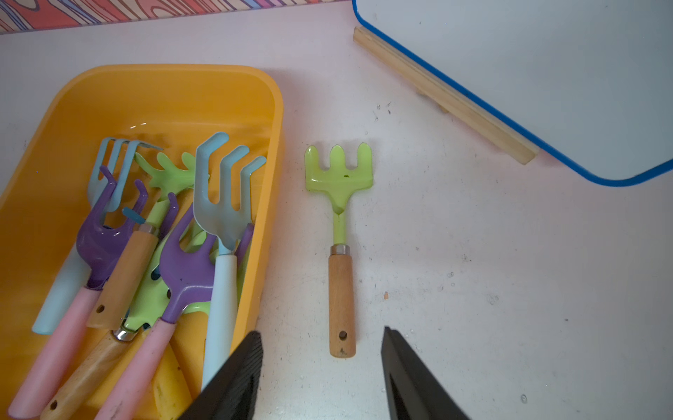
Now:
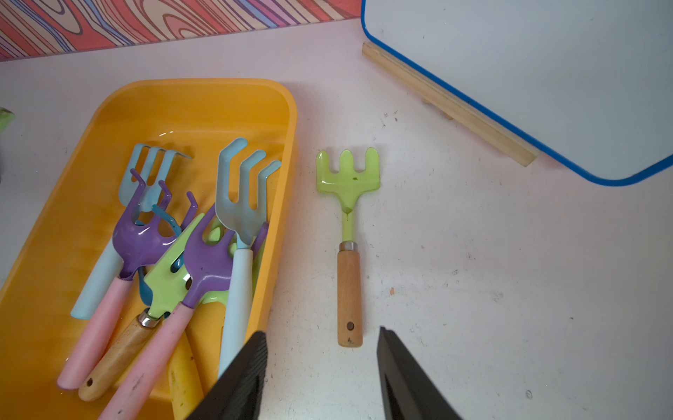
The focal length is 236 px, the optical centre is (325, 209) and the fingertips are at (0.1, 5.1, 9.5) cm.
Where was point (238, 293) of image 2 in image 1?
[222, 303]
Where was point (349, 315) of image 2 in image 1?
[341, 324]
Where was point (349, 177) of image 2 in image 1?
[341, 174]
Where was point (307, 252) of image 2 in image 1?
[296, 255]
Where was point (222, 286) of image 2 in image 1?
[204, 296]
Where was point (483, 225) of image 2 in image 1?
[479, 225]
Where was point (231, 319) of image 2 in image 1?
[214, 331]
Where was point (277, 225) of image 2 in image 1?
[263, 227]
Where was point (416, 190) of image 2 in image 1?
[410, 188]
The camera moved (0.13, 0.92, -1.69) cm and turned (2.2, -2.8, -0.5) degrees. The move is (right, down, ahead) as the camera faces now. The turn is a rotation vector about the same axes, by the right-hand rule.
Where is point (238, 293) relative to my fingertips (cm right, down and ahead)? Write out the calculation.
In image 1: (222, 303)
Lens distortion: small
Without the rotation = (222, 303) rotated by (-2.2, 2.8, 0.5) degrees = (233, 311)
Shift in y = 311 - 293 = 18 px
Pixels from centre = 311 - 209 = 102 px
Depth = (focal length * move down - pixels from centre * move ahead) / shift = (236 * 0.92 - 102 * (-1.69)) / 18 = (217.12 - (-172.38)) / 18 = 389.5 / 18 = 21.6 cm
Right of the camera ~ -7.9 cm
Down from the camera ~ 7.2 cm
From the fingertips = (right, down, depth) - fingertips = (-7.9, 7.2, 21.6) - (0.1, 5.1, 9.5) = (-8.0, 2.1, 12.1) cm
Is that point where the fingertips would close? no
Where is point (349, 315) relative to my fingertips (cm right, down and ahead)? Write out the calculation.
In image 1: (341, 324)
Lens distortion: small
Without the rotation = (341, 324) rotated by (-2.2, 2.8, 0.5) degrees = (352, 336)
Shift in y = 336 - 315 = 21 px
Pixels from centre = 336 - 209 = 127 px
Depth = (focal length * move down - pixels from centre * move ahead) / shift = (236 * 0.92 - 127 * (-1.69)) / 21 = (217.12 - (-214.63)) / 21 = 431.75 / 21 = 20.6 cm
Right of the camera ~ 2.1 cm
Down from the camera ~ 8.7 cm
From the fingertips = (right, down, depth) - fingertips = (2.1, 8.7, 20.6) - (0.1, 5.1, 9.5) = (2.0, 3.6, 11.1) cm
Is that point where the fingertips would close? no
